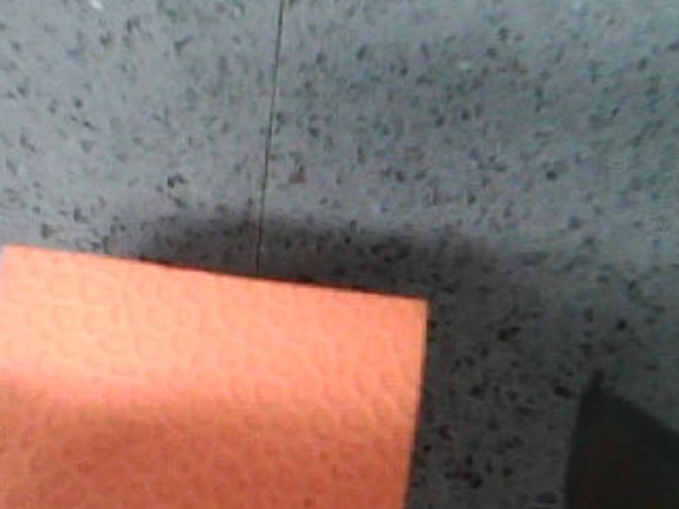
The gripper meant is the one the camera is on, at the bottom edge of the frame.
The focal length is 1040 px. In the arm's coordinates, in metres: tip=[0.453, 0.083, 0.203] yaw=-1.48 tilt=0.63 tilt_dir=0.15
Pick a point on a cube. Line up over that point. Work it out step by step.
Cube: at (183, 488)
Going straight down, the gripper lands at: (240, 485)
Error right in the picture ≈ -0.008 m
Error up in the picture ≈ 0.000 m
Picture right, in the arm's axes = (cos(yaw), sin(yaw)) = (cos(-1.48), sin(-1.48)) = (0.091, -0.996)
Picture up, in the arm's axes = (-sin(yaw), cos(yaw)) = (0.996, 0.091)
Move = error right · picture right + error up · picture up = -0.008 · (0.091, -0.996) + 0.000 · (0.996, 0.091) = (-0.001, 0.008) m
Target = tip + move = (0.453, 0.083) + (-0.001, 0.008) = (0.452, 0.091) m
Length of the move = √((-0.001)² + 0.008²) = 0.008 m
Lined up before moving (within 0.02 m)? 0.008 < 0.02, so yes
